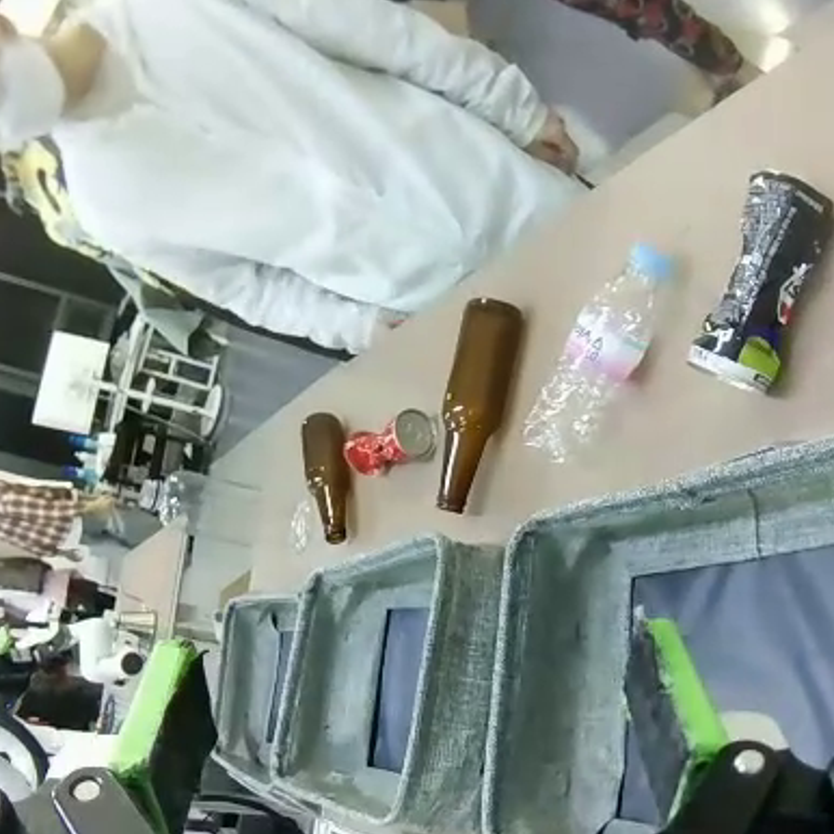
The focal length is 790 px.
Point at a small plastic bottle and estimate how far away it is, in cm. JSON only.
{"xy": [612, 335], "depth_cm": 52.5}
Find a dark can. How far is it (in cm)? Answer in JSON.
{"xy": [789, 217], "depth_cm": 39.9}
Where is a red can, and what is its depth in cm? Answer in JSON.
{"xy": [409, 435], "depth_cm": 79.4}
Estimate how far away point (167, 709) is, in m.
0.115
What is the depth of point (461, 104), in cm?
97.8
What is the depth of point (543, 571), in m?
0.502
